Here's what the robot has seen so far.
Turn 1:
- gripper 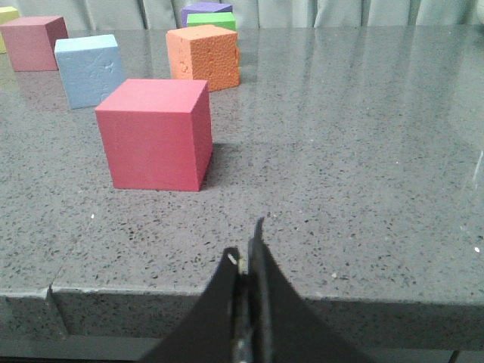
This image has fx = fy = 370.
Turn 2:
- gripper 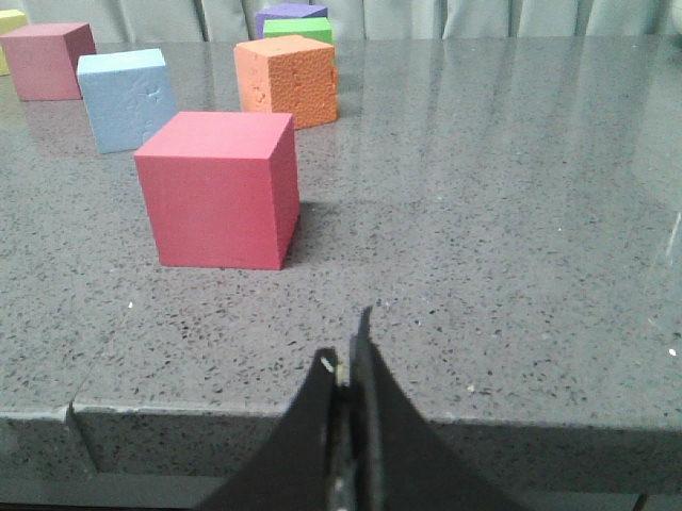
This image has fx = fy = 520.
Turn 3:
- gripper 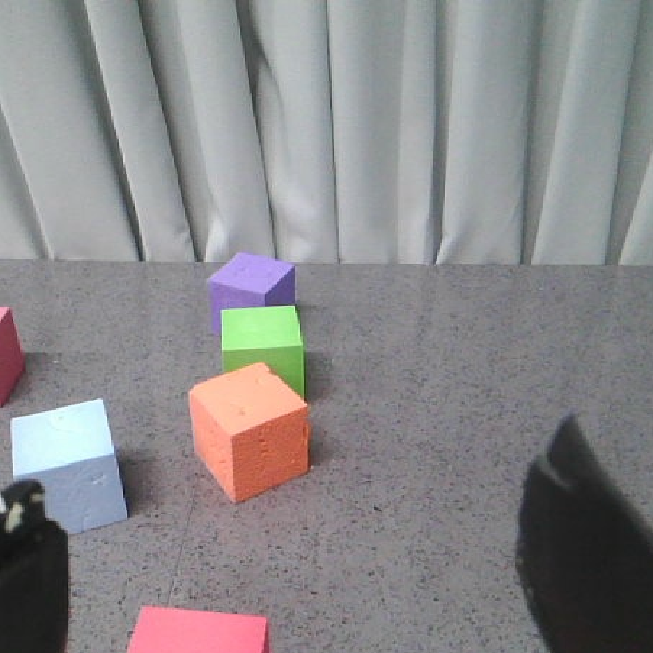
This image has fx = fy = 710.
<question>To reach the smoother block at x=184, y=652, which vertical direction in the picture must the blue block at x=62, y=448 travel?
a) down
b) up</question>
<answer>a</answer>
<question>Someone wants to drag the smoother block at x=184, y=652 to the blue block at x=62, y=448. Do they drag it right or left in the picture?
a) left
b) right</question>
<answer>a</answer>
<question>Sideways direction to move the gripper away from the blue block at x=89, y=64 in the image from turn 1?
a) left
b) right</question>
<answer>b</answer>
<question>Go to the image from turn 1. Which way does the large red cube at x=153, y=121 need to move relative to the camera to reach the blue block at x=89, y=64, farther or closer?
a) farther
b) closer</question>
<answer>a</answer>
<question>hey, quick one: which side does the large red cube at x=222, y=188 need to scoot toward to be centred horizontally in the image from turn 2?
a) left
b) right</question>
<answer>b</answer>
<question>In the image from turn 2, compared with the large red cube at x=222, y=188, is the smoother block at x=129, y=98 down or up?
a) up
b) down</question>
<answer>a</answer>
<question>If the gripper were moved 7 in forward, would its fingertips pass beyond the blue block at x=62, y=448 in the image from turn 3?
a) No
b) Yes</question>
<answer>a</answer>
